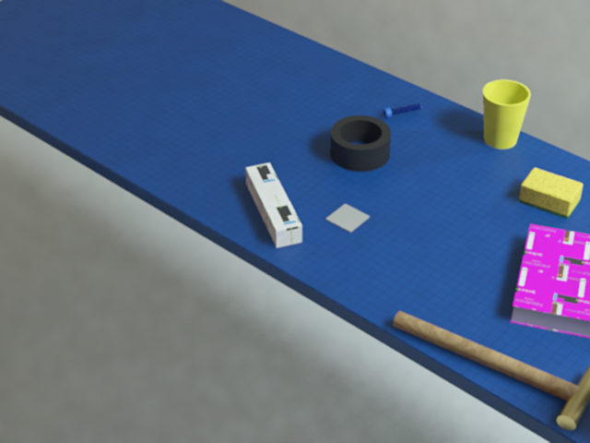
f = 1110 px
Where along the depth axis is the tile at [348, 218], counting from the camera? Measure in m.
Roughly 1.87 m.
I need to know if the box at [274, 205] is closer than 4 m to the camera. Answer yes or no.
Yes.
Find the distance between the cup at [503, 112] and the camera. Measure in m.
Roughly 1.96 m.
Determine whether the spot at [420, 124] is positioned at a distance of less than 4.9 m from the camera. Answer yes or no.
Yes.
